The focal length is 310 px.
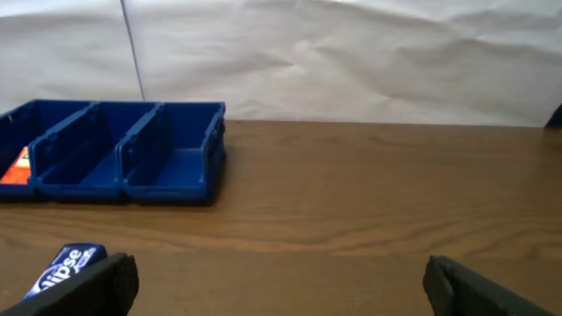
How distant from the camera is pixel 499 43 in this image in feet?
1.72

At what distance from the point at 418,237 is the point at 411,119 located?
1.058 feet

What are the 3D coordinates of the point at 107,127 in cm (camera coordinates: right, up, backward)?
(-27.0, 4.8, -48.3)

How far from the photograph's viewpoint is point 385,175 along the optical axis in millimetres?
452

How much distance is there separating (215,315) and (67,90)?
55.0 centimetres

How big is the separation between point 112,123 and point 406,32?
0.50m

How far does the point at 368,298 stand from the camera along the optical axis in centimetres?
27.7

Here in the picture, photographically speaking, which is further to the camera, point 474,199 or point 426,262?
point 474,199

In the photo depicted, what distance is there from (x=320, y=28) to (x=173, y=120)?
0.28m

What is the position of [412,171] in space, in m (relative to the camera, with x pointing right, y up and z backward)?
(0.199, -0.021, -0.463)

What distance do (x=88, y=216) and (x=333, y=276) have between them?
0.29 metres

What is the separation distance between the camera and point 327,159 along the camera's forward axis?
0.49 meters

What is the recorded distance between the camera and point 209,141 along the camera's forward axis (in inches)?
14.92

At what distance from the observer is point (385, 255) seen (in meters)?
0.32

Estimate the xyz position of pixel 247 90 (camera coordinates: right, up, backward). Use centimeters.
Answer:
(-6.3, 12.7, -58.3)

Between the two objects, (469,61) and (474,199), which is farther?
(469,61)

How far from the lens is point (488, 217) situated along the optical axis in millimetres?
375

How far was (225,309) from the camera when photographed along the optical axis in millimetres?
266

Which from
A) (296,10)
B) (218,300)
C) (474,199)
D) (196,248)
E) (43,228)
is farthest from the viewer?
(296,10)

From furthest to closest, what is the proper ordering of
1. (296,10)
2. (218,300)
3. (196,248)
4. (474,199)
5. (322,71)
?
(322,71), (296,10), (474,199), (196,248), (218,300)

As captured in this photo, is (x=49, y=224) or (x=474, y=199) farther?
(x=474, y=199)

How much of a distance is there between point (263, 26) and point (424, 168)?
1.144 ft

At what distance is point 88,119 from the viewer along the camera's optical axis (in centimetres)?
44.0
